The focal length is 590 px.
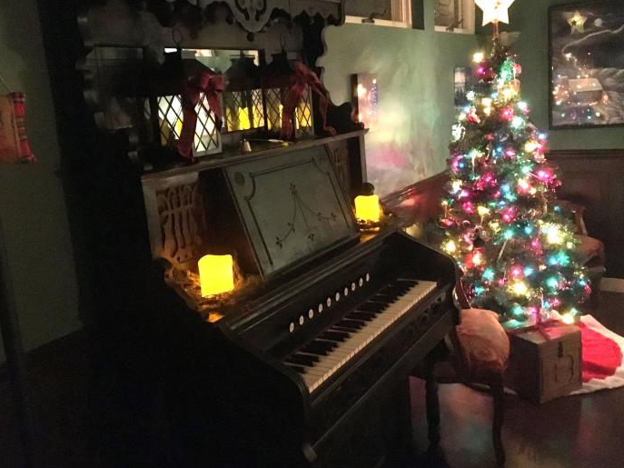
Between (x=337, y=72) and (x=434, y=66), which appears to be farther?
(x=434, y=66)

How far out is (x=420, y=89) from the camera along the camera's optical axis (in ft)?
12.9

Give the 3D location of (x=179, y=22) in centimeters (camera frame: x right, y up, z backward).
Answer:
(-43, 68, -187)

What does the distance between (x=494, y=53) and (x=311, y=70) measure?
194 centimetres

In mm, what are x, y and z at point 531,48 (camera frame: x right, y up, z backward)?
(1807, 1524, -4837)

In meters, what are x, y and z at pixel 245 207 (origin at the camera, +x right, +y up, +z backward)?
(-0.21, 0.08, -1.88)

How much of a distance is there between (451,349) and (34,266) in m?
1.76

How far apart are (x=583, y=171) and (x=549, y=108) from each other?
581 mm

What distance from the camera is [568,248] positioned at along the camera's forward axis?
3857mm

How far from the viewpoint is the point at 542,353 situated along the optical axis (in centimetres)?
311

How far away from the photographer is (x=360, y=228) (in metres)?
2.44

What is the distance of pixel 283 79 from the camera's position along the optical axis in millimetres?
2246

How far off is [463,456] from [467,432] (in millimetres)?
210

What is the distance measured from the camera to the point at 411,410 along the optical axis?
287 cm

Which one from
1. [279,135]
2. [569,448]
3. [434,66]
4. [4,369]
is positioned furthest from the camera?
[434,66]

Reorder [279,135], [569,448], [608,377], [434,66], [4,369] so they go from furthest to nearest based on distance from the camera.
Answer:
1. [434,66]
2. [608,377]
3. [569,448]
4. [279,135]
5. [4,369]

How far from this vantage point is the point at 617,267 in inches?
189

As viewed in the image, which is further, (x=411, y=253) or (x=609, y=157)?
(x=609, y=157)

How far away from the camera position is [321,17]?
2.36 metres

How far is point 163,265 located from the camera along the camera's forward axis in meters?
1.60

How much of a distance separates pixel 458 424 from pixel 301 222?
1.58 meters

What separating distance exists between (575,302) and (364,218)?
6.46 ft

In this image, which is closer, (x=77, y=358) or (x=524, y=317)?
(x=77, y=358)
